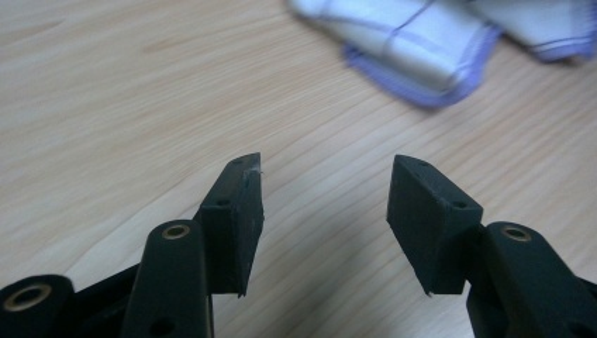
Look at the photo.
**Tell me the distance between the camera and pixel (x=75, y=92). Answer in centimetres. Number only.**
15.8

**Tell me the distance between the camera and pixel (x=516, y=88). Answer in centimetres. Number only.**
16.3

**Tell me the distance between the camera and pixel (x=414, y=172). Answer in centimetres. Number only.**
8.4

**Tell me the distance between the camera and pixel (x=35, y=211). Answer in centimetres. Number only.**
12.4

**Tell me the distance between the camera and pixel (x=341, y=128). Answer in centimetres. Number only.**
14.7

**Tell me the distance between the camera and pixel (x=245, y=109). Answer in centimetres. Number only.**
15.3

**How far does pixel (x=37, y=271) lie from the point of view of this shot? Answer in centimetres. Number only.**
11.2

